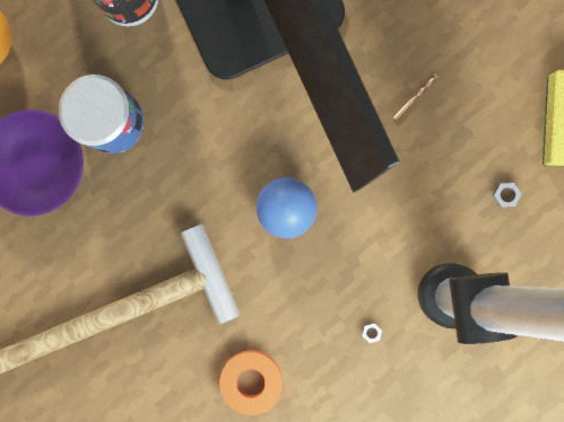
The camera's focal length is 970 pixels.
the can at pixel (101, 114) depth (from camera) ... 986 mm
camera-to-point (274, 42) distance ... 1087 mm
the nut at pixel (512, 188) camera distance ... 1077 mm
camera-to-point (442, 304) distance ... 1004 mm
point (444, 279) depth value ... 1053 mm
